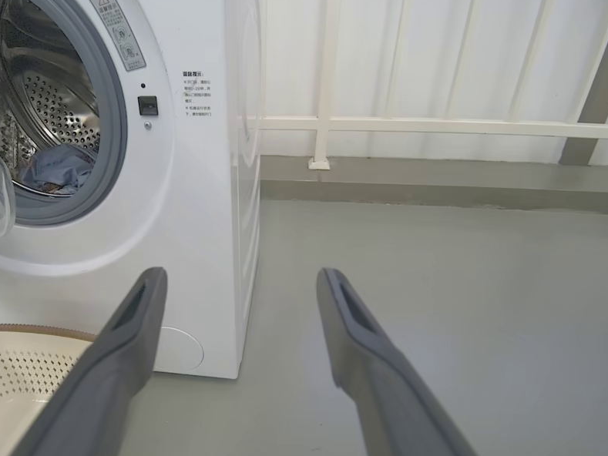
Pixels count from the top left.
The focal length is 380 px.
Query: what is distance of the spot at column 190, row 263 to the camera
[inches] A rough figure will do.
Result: about 18 inches
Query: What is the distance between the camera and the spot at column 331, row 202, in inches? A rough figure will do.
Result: about 47 inches
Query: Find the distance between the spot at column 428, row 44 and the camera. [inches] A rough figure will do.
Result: about 43 inches
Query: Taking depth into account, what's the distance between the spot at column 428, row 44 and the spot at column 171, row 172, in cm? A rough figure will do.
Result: about 93 centimetres
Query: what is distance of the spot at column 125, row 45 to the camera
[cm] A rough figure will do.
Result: about 35 centimetres
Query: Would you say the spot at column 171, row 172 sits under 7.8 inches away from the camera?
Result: no
